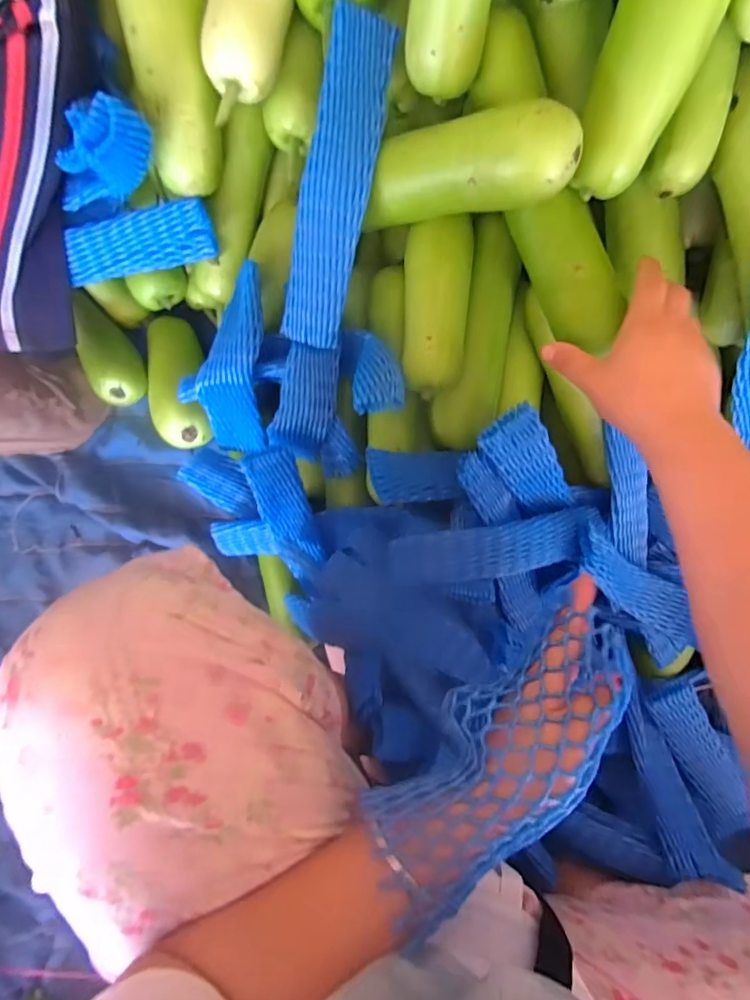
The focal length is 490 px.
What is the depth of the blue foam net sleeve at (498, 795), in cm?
28.9
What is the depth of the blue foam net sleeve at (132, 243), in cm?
45.8
